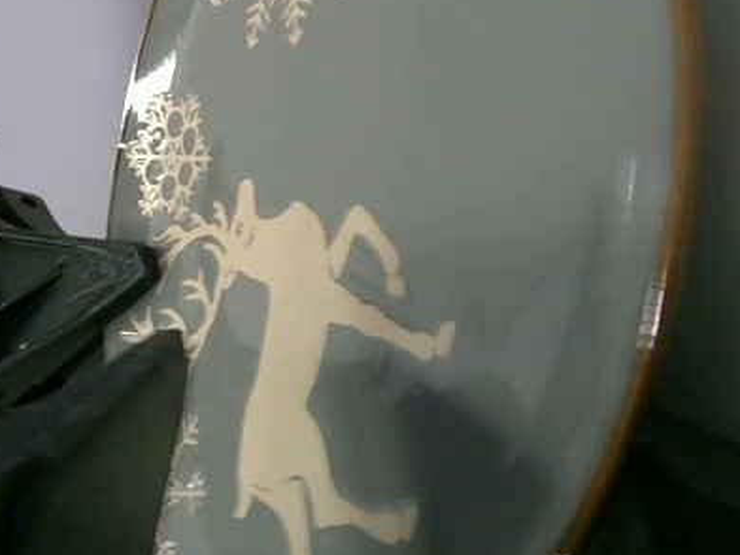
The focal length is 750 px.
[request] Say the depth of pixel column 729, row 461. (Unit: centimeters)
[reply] Roughly 8.2cm.
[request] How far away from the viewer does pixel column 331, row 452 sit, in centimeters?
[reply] I'd say 15.9cm.
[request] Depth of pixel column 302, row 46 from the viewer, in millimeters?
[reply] Around 183mm.
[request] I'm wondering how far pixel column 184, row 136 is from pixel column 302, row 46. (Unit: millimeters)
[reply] 65mm or so.
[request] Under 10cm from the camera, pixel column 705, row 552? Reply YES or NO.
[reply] YES
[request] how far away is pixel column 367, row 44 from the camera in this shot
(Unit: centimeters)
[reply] Looks like 16.1cm.
